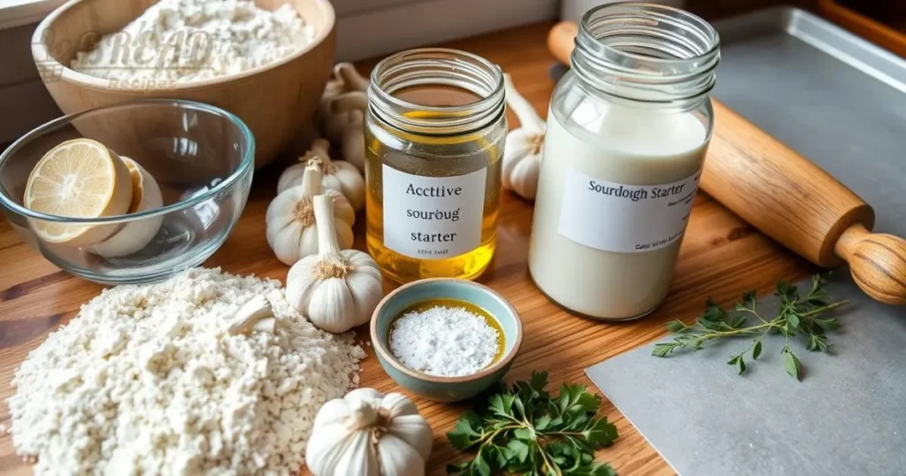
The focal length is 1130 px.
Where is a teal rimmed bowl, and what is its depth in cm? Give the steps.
Pixel: (446, 292)
Edge pixels: (372, 333), (520, 339)
Span in pixels = √((520 - 372)² + (339 - 333)²) = 148 px
Actual span ≈ 7.7 cm
Depth = focal length · actual span / span in pixels = 1130 · 7.7 / 148 = 58.8 cm
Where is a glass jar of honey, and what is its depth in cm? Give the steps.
Pixel: (434, 164)
Edge pixels: (428, 277), (438, 48)
Span in pixels = √((438 - 428)² + (277 - 48)²) = 229 px
Actual span ≈ 12.6 cm
Depth = focal length · actual span / span in pixels = 1130 · 12.6 / 229 = 62.2 cm
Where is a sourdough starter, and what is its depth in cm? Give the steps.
Pixel: (614, 207)
Edge pixels: (583, 314), (641, 109)
Span in pixels = √((641 - 583)² + (314 - 109)²) = 213 px
Actual span ≈ 11.2 cm
Depth = focal length · actual span / span in pixels = 1130 · 11.2 / 213 = 59.4 cm
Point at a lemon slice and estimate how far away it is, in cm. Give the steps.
Pixel: (78, 190)
Edge pixels: (37, 234), (114, 153)
Span in pixels = √((114 - 37)² + (234 - 153)²) = 112 px
Actual span ≈ 6.1 cm
Depth = focal length · actual span / span in pixels = 1130 · 6.1 / 112 = 61.5 cm
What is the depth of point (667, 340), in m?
0.63
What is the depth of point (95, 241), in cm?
61.3
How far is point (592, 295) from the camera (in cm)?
62.6
